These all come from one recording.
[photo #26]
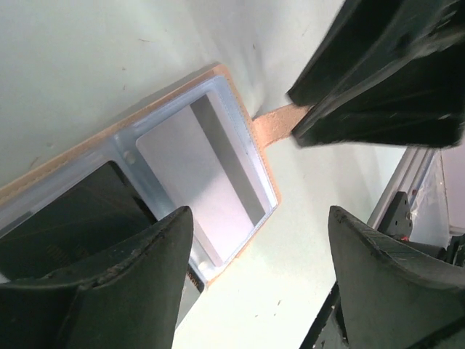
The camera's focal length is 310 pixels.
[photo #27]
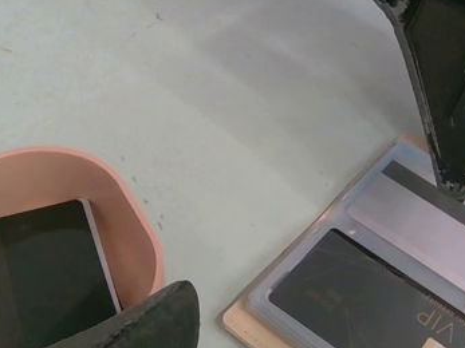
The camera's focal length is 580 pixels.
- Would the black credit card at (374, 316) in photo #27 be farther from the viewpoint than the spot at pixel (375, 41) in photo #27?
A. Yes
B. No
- B. No
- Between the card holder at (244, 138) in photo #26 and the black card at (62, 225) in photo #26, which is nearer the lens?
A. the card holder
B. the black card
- B. the black card
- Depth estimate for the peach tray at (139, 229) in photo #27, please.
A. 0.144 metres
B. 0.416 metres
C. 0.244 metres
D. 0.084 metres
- C. 0.244 metres
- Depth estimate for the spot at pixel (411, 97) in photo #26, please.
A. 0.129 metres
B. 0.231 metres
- A. 0.129 metres
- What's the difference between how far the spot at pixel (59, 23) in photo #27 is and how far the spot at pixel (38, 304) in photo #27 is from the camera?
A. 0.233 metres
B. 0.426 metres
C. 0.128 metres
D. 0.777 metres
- C. 0.128 metres
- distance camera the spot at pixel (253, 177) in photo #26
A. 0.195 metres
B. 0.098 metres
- A. 0.195 metres
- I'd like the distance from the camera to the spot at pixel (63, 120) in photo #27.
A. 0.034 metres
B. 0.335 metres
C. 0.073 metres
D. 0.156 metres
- B. 0.335 metres
